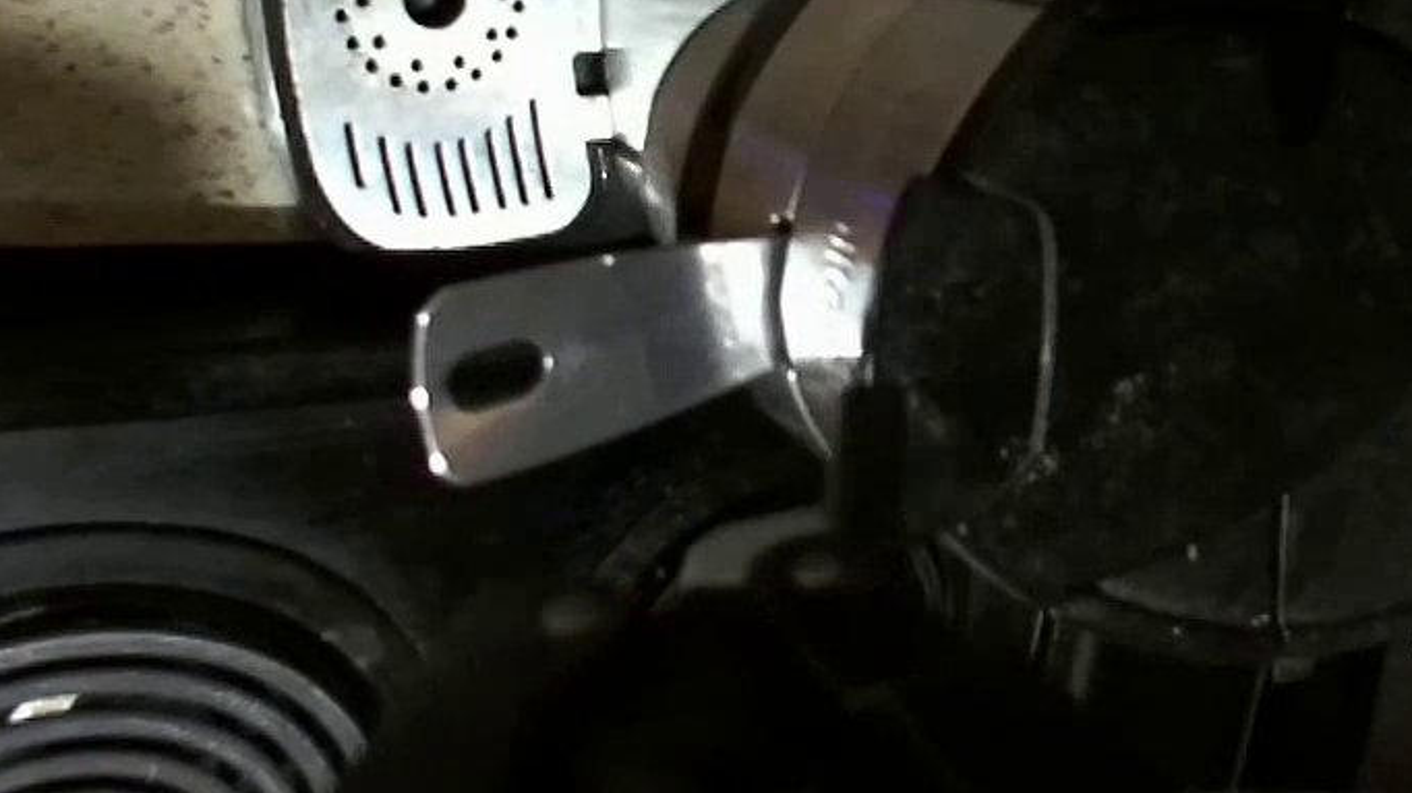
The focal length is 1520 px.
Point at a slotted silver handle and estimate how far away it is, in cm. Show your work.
Pixel: (589, 344)
Edges: (410, 399), (771, 301)
Size in the image = √((771 − 410)² + (399 − 301)²) = 374 px
Physical size ≈ 5.1 cm
Distance from the camera = focal length × physical size / size in the image = 1520 × 5.1 / 374 = 20.7 cm
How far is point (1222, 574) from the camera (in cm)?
25.2
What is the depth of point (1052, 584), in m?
0.229
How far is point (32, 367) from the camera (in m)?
0.376
